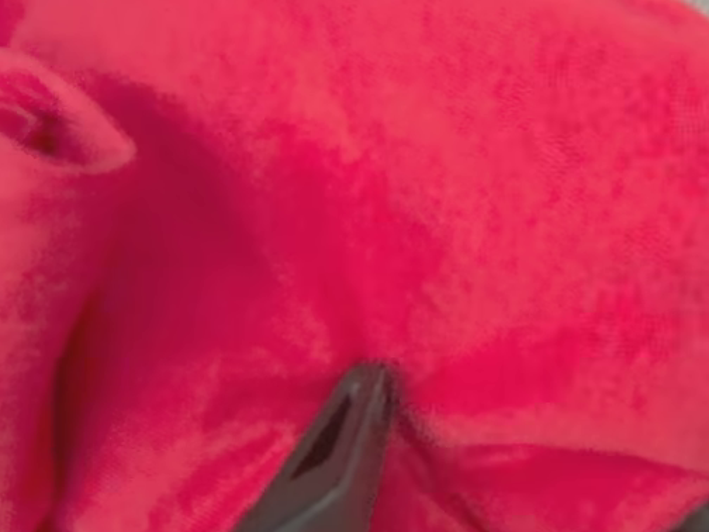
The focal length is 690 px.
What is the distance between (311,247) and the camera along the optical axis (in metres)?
0.108

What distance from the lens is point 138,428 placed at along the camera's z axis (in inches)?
4.64

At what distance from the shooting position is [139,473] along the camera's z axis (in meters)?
0.116

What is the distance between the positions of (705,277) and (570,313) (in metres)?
0.017

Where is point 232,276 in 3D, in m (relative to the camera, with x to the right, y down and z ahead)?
(-0.019, 0.002, 0.115)

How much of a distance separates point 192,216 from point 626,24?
0.230ft

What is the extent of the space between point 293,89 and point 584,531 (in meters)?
0.073

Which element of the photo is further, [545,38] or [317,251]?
[317,251]

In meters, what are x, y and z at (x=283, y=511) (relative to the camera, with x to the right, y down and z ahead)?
(-0.008, 0.028, 0.079)

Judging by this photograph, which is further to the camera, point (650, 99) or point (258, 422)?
point (258, 422)

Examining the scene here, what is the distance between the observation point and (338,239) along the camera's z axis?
0.105 m

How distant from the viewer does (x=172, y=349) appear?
4.62 inches

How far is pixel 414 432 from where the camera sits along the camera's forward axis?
0.331 feet

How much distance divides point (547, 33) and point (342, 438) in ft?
0.187

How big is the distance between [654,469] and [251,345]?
0.210 ft

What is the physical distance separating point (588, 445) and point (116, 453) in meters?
0.078

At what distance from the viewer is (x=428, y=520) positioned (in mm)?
97

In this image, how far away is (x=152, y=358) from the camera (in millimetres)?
118

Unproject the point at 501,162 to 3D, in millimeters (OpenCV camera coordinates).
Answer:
(19, -13, 89)

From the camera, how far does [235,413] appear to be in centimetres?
11.2

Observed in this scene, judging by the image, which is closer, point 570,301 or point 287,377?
point 570,301
